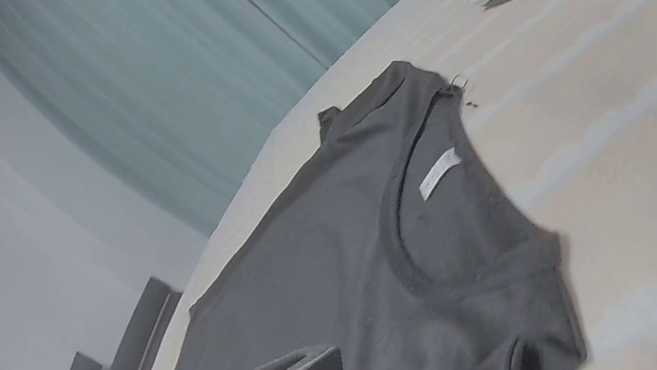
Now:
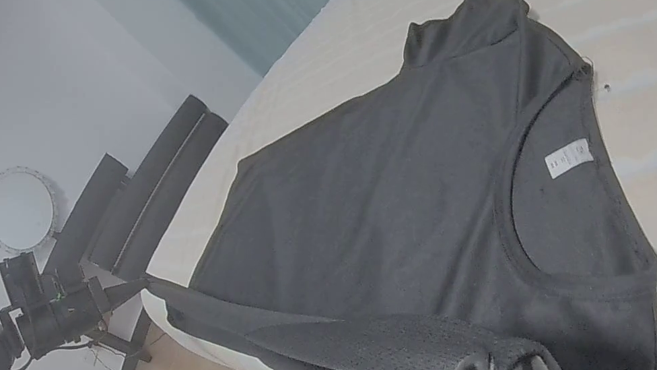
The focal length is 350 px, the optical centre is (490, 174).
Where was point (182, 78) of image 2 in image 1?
[138, 261]
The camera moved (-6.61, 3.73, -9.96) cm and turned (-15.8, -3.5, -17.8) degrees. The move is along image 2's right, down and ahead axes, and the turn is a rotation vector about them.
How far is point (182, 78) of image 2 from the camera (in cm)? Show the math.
Match in image 1: (138, 261)
Lens distortion: too large to triangulate
Depth by eye ≈ 175.7 cm
